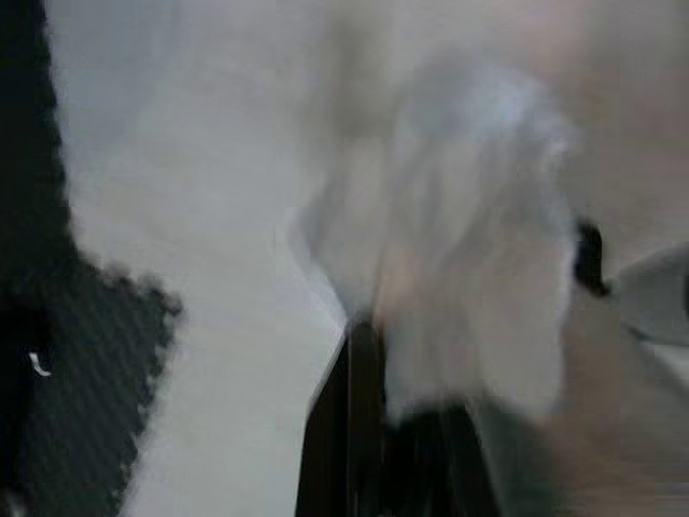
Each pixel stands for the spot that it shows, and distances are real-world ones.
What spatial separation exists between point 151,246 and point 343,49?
457mm

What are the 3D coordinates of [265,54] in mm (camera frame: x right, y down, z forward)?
(-129, -316, 681)

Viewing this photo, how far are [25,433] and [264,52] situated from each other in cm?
85.2

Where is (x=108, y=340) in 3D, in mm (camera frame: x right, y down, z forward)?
(-435, 151, 792)

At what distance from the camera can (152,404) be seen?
80.9 cm

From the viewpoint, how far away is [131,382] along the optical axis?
31.58 inches

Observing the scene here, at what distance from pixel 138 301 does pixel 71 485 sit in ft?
1.376

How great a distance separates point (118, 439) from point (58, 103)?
618 mm

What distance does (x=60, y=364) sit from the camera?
0.814 meters

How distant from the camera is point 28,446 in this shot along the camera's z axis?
2.823 feet

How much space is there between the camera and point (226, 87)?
27.54 inches

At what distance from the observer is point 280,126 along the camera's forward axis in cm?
68.0

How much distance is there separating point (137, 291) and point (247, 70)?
1.378ft

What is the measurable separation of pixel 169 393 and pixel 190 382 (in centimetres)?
4.8

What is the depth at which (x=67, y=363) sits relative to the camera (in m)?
0.811

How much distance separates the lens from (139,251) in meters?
0.763

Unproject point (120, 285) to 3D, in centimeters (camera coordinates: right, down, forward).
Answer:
(-40.4, 5.1, 77.4)

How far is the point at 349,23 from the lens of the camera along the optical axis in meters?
0.653
